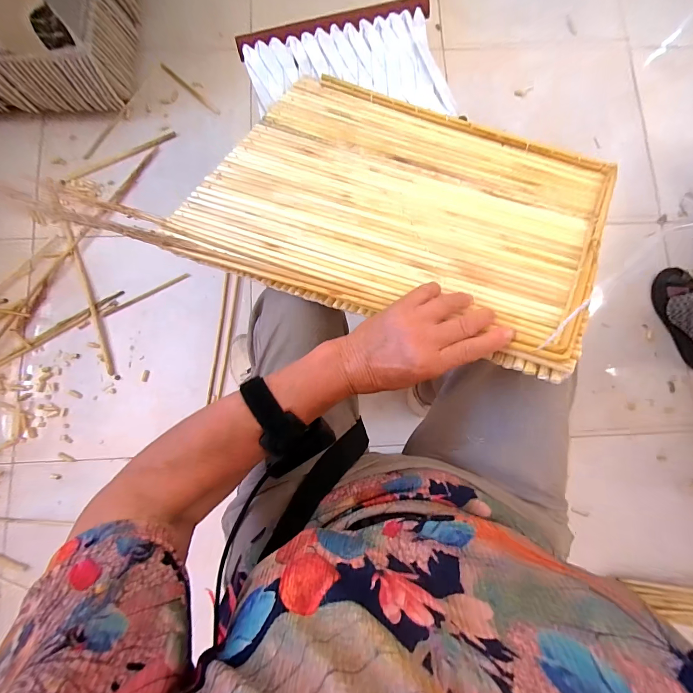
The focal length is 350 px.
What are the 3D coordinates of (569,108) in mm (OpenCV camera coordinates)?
(550, -586, 865)

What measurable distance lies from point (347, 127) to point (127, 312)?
0.601 m

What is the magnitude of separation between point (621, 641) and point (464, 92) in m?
1.008

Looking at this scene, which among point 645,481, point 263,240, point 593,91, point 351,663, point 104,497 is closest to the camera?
point 351,663

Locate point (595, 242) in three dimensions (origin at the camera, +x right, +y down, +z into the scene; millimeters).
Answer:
(259, -108, 365)

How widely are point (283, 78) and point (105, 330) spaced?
0.618m

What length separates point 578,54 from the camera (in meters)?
0.877

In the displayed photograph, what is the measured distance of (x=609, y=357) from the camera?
794 mm

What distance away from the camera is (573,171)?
458 mm

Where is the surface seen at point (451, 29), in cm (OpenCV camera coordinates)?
(26.0, -78.9, 87.3)

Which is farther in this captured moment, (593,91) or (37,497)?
(593,91)

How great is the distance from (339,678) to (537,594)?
119 mm

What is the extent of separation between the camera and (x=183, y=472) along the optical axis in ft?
0.853

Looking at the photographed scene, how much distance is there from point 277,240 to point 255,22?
0.782m

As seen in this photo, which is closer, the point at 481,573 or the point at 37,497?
the point at 481,573

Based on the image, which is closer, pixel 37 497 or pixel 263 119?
pixel 263 119

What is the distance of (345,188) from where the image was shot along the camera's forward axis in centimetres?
43.4

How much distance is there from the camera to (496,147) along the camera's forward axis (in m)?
0.478

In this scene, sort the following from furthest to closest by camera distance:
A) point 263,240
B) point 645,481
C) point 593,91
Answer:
point 593,91 → point 645,481 → point 263,240

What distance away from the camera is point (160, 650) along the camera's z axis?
0.171 metres

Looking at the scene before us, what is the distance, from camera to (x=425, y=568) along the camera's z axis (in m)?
0.207

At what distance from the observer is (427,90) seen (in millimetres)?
534

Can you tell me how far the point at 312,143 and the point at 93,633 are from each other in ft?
1.699
